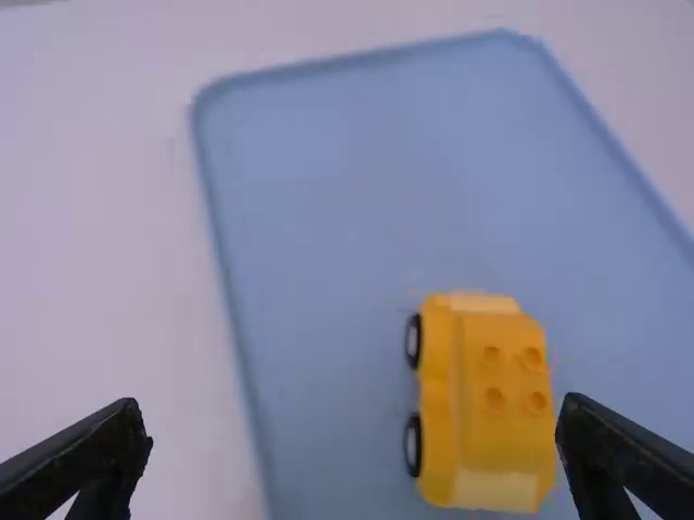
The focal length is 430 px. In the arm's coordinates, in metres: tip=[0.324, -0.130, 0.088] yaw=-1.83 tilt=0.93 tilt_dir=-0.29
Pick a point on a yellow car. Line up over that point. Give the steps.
Yellow car: pixel (488, 401)
Where the gripper would land: (341, 454)
Offset right in the image ≈ 0.052 m
Offset up in the image ≈ 0.014 m
Image right, in the arm's axes = (cos(yaw), sin(yaw)) = (cos(-1.83), sin(-1.83)) = (-0.256, -0.967)
Image up, in the arm's axes = (-sin(yaw), cos(yaw)) = (0.967, -0.256)
Move = offset right × image right + offset up × image up = 0.052 × (-0.256, -0.967) + 0.014 × (0.967, -0.256) = (0.000, -0.054) m
Goal = tip + move = (0.324, -0.130) + (0.000, -0.054) = (0.324, -0.184) m
Length of the move = √(0.000² + (-0.054)²) = 0.054 m
Already lined up (within 0.02 m)? 0.054 ≥ 0.02, so no
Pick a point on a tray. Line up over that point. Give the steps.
Tray: pixel (315, 163)
Where the gripper would land: (341, 454)
Offset right in the image ≈ -0.019 m
Offset up in the image ≈ 0.177 m
Image right, in the arm's axes = (cos(yaw), sin(yaw)) = (cos(-1.83), sin(-1.83)) = (-0.256, -0.967)
Image up, in the arm's axes = (-sin(yaw), cos(yaw)) = (0.967, -0.256)
Move = offset right × image right + offset up × image up = -0.019 × (-0.256, -0.967) + 0.177 × (0.967, -0.256) = (0.176, -0.027) m
Goal = tip + move = (0.324, -0.130) + (0.176, -0.027) = (0.500, -0.157) m
Length of the move = √(0.176² + (-0.027)²) = 0.178 m
Already lined up (within 0.02 m)? 0.178 ≥ 0.02, so no
